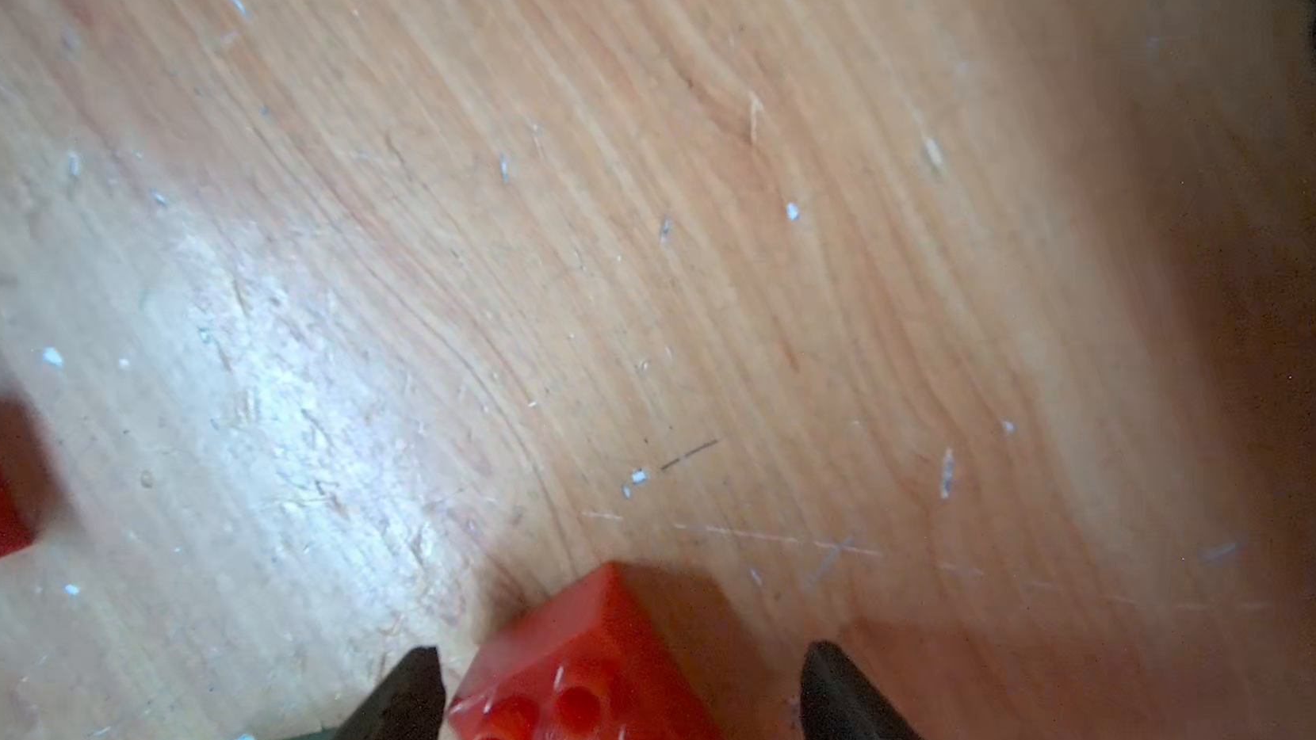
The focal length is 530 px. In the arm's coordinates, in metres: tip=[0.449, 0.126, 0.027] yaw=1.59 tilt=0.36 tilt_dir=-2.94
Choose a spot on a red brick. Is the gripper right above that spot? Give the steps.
Red brick: at (602, 732)
Where the gripper would land: (627, 677)
Gap right in the image ≈ -0.003 m
Gap up in the image ≈ -0.003 m
Image right, in the arm's axes = (cos(yaw), sin(yaw)) = (cos(1.59), sin(1.59)) = (-0.019, 1.000)
Image up, in the arm's axes = (-sin(yaw), cos(yaw)) = (-1.000, -0.019)
Move = gap right · image right + gap up · image up = -0.003 · (-0.019, 1.000) + (-0.003) · (-1.000, -0.019) = (0.003, -0.003) m
Target = tip + move = (0.449, 0.126) + (0.003, -0.003) = (0.452, 0.123) m
Length of the move = √(0.003² + (-0.003)²) = 0.004 m
Lined up (within 0.02 m)? 0.004 < 0.02, so yes
